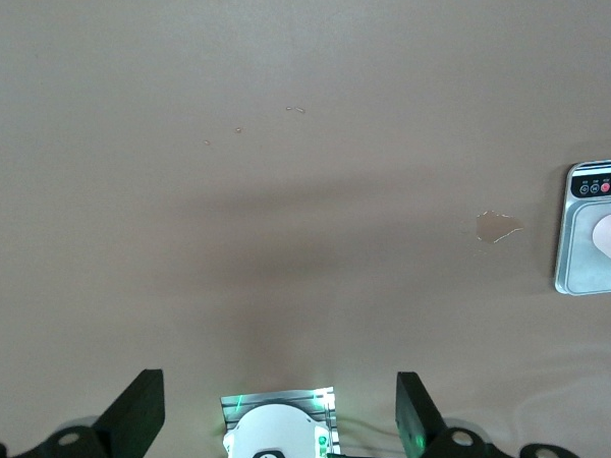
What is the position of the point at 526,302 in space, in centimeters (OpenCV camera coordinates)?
(35.5, 11.8, 62.6)

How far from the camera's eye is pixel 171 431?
2.292 feet

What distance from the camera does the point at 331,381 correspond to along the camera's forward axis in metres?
0.669

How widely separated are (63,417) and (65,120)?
20.18 inches

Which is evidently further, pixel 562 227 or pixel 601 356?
pixel 601 356

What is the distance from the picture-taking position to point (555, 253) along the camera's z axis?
598 mm

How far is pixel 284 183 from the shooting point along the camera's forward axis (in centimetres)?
55.2

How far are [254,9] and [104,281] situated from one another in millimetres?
439

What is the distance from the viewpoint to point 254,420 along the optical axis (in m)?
0.657

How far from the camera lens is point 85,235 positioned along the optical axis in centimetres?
57.0

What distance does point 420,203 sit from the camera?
566 mm

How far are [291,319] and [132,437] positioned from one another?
509mm

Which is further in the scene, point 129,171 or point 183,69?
point 129,171

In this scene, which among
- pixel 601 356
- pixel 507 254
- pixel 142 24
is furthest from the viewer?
pixel 601 356

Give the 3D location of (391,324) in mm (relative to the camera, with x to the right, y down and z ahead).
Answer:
(138, 154, 634)

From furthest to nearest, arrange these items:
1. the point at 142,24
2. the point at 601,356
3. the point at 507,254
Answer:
the point at 601,356
the point at 507,254
the point at 142,24

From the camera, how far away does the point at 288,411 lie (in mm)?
664

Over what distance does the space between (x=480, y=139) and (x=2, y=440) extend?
0.934 metres

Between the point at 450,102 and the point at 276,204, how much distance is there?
27.1cm

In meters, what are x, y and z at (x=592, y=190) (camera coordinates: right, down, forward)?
(0.399, -0.053, 0.544)

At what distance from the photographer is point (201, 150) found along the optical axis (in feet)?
1.750

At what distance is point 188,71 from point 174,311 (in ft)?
1.162

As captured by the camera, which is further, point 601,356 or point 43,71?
point 601,356
